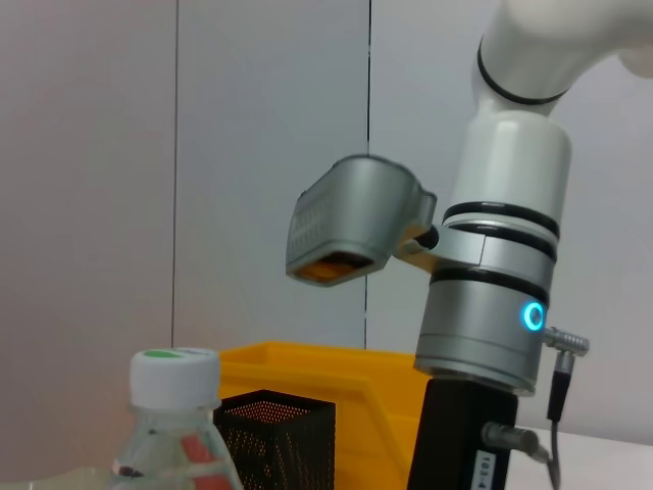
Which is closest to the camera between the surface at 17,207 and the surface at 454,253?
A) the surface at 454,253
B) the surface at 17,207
A) the surface at 454,253
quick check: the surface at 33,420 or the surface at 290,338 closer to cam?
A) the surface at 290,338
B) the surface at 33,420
B) the surface at 33,420
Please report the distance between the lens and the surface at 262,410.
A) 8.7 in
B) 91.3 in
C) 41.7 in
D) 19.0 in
D) 19.0 in
